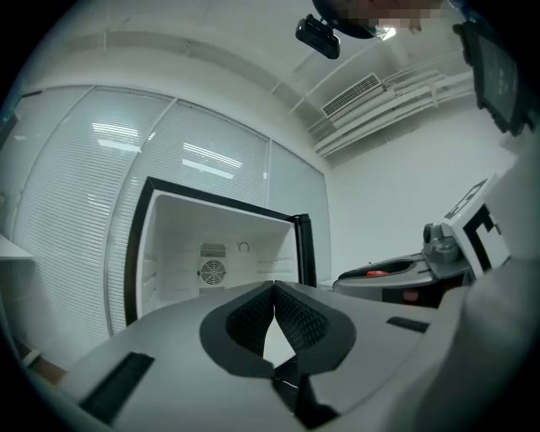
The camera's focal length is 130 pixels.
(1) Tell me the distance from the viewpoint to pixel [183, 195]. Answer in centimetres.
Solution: 21.4
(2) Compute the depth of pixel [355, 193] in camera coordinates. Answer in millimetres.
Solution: 1736
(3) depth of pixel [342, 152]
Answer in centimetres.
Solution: 203.6
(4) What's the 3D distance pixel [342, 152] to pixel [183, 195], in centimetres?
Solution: 263.2
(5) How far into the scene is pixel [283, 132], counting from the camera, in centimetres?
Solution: 155.1
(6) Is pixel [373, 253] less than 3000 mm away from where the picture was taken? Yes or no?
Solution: Yes
